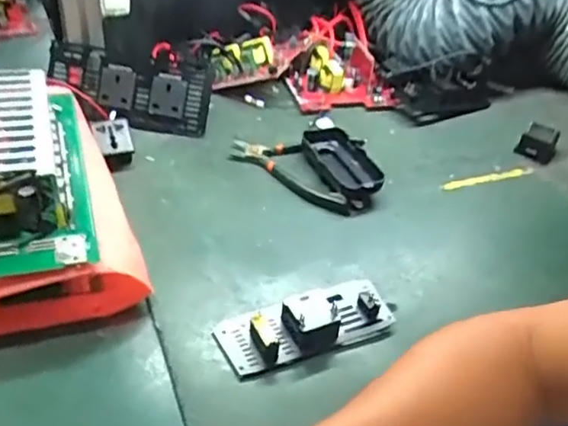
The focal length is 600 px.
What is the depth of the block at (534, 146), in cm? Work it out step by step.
Opposite edges: (520, 136), (555, 152)
Actual span ~ 4.5 cm
Span in the image = sqrt((555 - 520)**2 + (152 - 136)**2) = 38 px
Depth = focal length * actual span / span in the image = 600 * 4.5 / 38 = 71.1 cm
